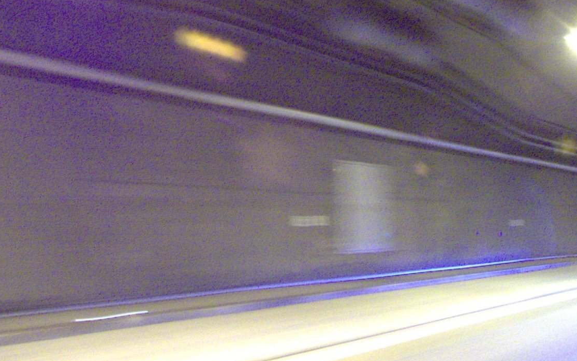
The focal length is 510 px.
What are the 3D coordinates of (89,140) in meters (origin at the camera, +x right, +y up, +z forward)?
(-3.05, 0.59, 7.83)

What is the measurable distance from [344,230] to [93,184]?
19.1ft

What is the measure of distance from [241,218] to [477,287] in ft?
18.1

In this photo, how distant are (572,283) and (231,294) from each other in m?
8.43

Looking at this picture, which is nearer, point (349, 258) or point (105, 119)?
point (105, 119)

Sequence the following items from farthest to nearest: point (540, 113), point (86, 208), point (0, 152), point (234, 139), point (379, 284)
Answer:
point (540, 113)
point (379, 284)
point (234, 139)
point (86, 208)
point (0, 152)

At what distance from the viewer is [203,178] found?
30.2ft

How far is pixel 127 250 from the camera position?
26.4 feet

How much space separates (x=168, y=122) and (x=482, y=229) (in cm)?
1114

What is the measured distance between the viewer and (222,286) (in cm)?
924

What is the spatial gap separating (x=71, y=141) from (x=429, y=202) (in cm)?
971

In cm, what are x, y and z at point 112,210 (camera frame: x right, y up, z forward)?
(-277, -44, 793)

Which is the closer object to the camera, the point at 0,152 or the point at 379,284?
the point at 0,152

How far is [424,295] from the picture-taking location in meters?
9.92

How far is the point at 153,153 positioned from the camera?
337 inches

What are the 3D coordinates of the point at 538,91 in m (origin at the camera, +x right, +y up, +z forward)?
(7.11, 2.41, 15.11)

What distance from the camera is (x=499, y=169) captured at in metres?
17.1

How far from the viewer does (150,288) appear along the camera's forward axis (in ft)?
27.0

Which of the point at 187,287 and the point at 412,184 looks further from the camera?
the point at 412,184

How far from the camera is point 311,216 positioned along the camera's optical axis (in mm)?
11041

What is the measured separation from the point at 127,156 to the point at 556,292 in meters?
8.87

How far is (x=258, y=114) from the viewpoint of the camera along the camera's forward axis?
1024 cm

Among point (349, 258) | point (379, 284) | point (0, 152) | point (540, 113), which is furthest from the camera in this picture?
point (540, 113)
